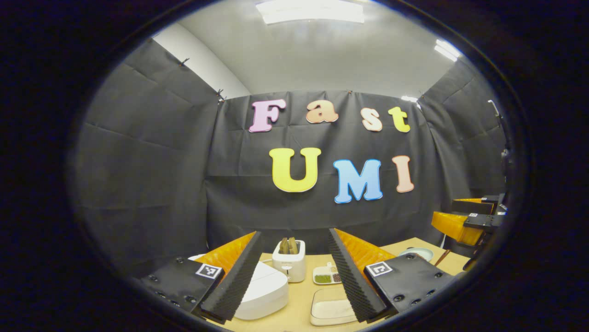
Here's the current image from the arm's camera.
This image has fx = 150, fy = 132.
Operator: Which would the camera see as farther away: the point at 412,166 or the point at 212,117?
Robot: The point at 212,117
Operator: Which would the camera see as farther away: the point at 293,110 or the point at 386,71?
Robot: The point at 386,71
Operator: Which would the camera see as farther away: the point at 316,129 or the point at 373,252?
Robot: The point at 316,129
Operator: Camera-to-point at 281,145 range, in centimeters? Round it. Say it as you would aloud.
Robot: One hundred one centimetres
Operator: Measure the straight-line distance from the point at 316,129 to the point at 412,166. In centimeters, please. Round it. Say it as you would aloud.
Robot: Eighty-two centimetres
